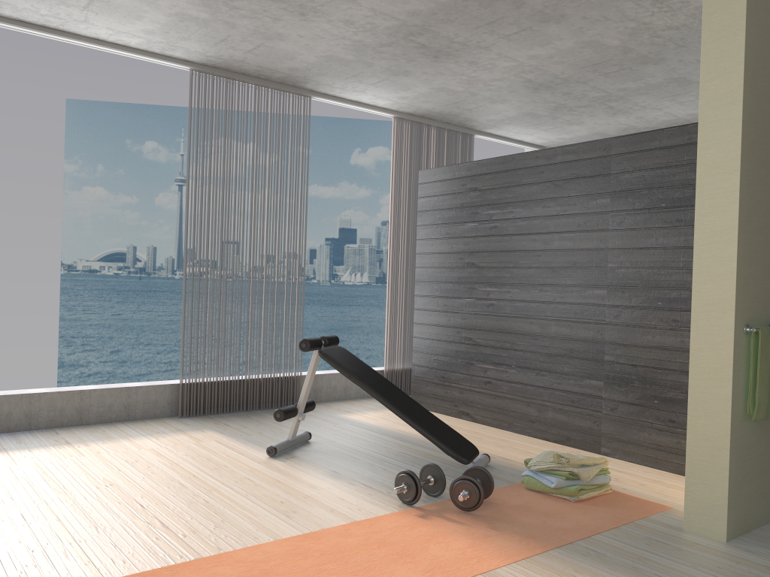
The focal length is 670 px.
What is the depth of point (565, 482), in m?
3.663
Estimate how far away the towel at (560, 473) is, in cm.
372.4
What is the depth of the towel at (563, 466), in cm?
369.7
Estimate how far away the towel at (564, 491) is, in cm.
367.8
